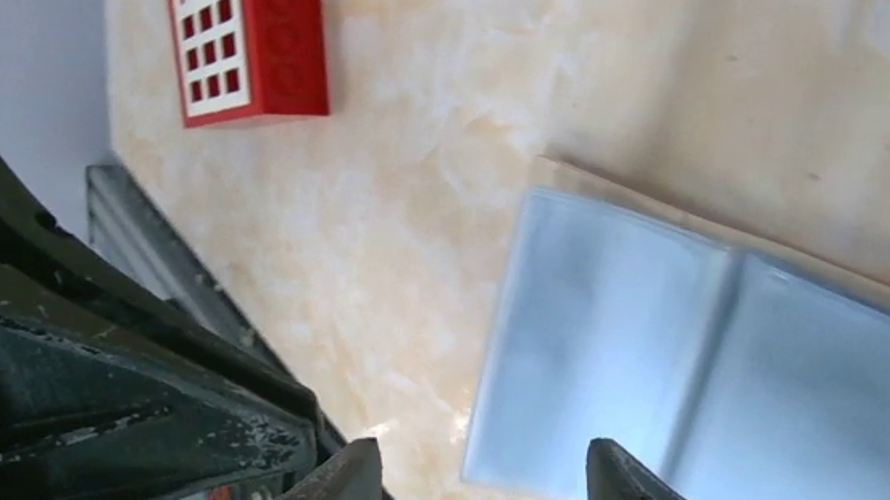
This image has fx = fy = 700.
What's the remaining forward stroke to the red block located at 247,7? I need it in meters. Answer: 0.21
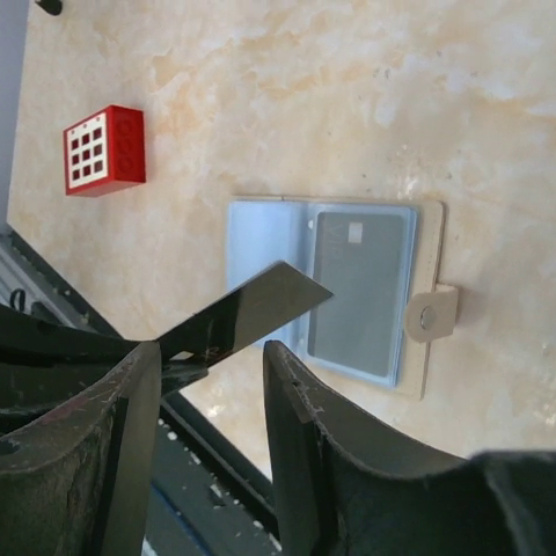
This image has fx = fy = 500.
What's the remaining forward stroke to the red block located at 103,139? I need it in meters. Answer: 0.29
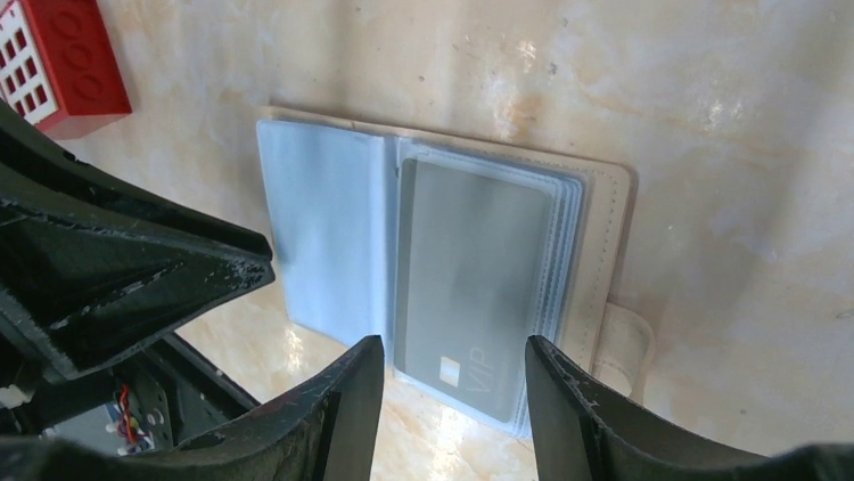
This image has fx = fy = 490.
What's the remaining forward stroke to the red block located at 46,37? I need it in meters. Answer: 0.18
